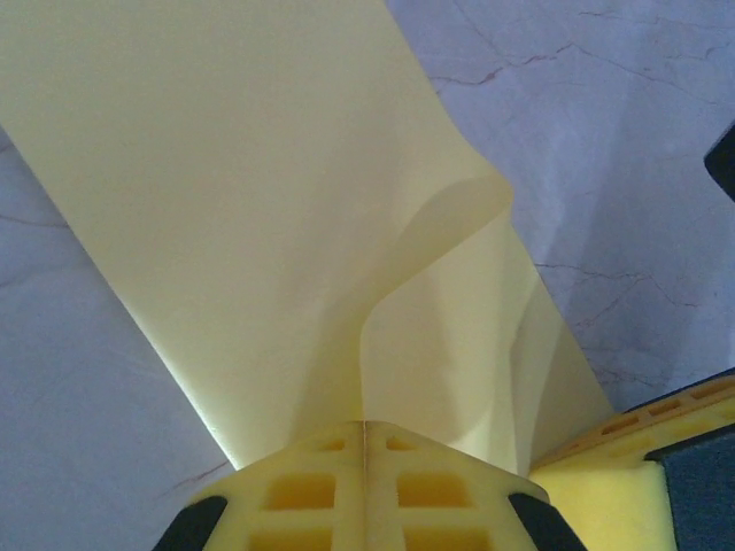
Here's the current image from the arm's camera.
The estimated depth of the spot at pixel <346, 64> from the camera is 117 mm.
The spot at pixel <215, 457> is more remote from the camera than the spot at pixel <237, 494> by 24 mm.
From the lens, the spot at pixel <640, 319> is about 152 mm away.
